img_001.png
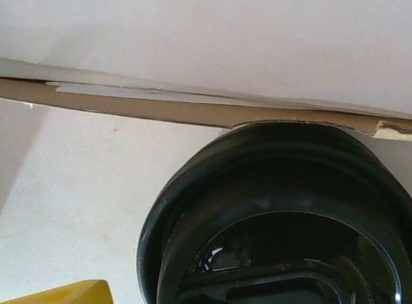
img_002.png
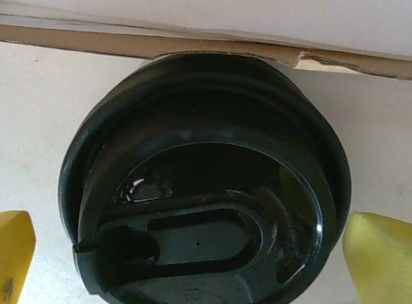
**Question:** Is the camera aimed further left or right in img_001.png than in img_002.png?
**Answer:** left

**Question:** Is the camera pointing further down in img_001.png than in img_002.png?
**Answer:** no

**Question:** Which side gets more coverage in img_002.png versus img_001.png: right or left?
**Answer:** right

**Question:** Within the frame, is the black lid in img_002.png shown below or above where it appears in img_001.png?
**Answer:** above

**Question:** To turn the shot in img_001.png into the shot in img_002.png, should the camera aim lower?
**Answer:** yes

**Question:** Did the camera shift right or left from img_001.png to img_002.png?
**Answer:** right

